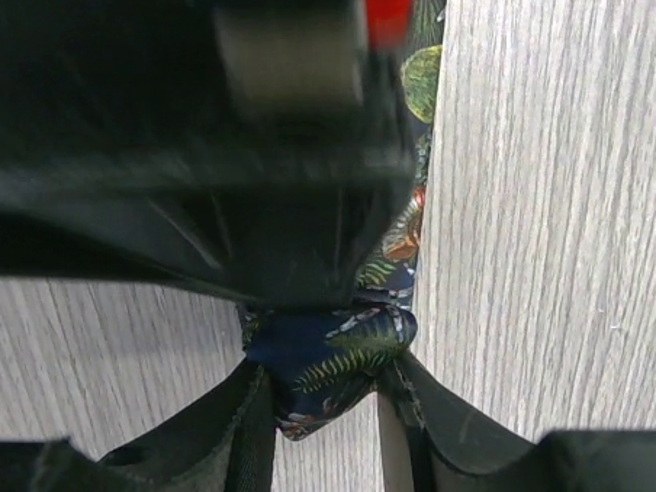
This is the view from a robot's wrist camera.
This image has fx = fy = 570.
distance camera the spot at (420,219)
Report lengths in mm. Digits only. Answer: 145
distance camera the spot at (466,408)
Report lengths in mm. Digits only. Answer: 93
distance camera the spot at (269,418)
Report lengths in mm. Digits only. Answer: 105
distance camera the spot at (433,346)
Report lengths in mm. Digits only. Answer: 165
